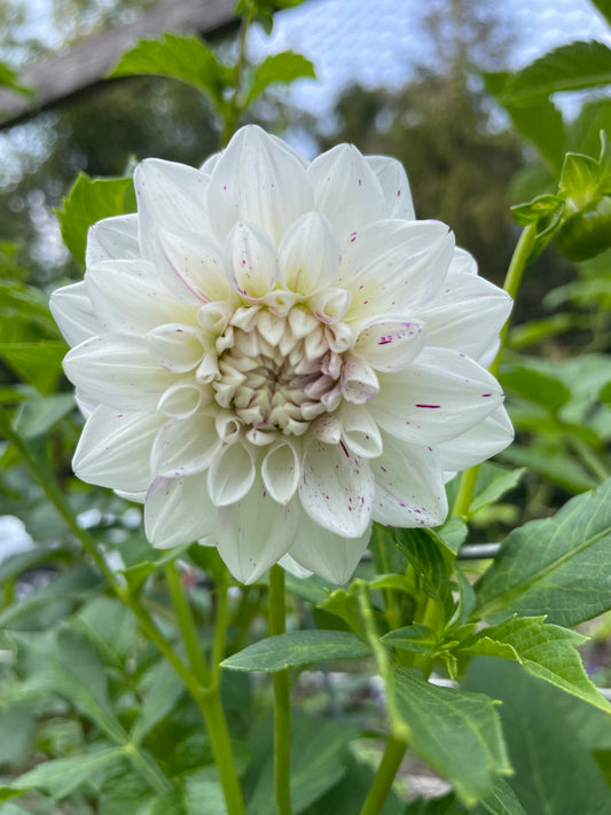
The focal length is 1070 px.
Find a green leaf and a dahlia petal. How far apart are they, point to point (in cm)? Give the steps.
Green leaf: pixel (297, 650), depth ≈ 24.6 cm
Dahlia petal: pixel (436, 398), depth ≈ 24.7 cm
Offset across the image ≈ 6.6 cm
Depth offset = 24.7 - 24.6 = 0.1 cm
Distance = √(offset across the image² + depth offset²) = √(6.6² + 0.1²) = 6.6 cm
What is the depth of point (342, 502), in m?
0.247
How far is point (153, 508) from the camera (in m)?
0.255
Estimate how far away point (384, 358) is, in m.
0.247
